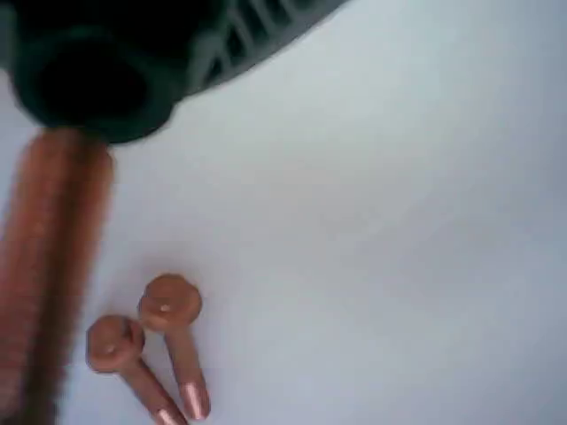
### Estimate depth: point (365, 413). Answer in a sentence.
Looking through the camera, point (365, 413) is about 194 mm away.

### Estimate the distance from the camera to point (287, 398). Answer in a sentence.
The camera's distance to point (287, 398) comes out to 202 mm.

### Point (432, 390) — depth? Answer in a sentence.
Point (432, 390) has a depth from the camera of 195 mm.

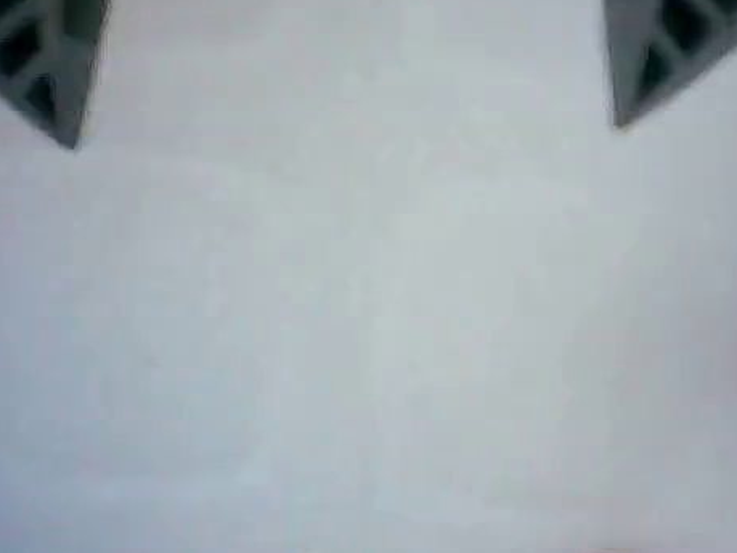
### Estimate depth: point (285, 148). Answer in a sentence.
Looking through the camera, point (285, 148) is about 241 mm away.

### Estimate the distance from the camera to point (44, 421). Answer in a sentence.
The camera's distance to point (44, 421) comes out to 235 mm.

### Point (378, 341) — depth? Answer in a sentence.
Point (378, 341) has a depth from the camera of 241 mm.

